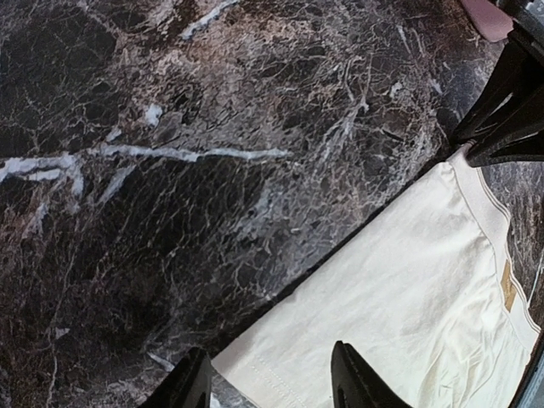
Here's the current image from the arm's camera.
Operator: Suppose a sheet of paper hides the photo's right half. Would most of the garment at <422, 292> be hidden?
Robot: Yes.
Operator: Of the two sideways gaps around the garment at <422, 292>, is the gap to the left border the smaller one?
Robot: No.
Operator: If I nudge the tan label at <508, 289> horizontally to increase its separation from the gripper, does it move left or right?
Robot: Right.
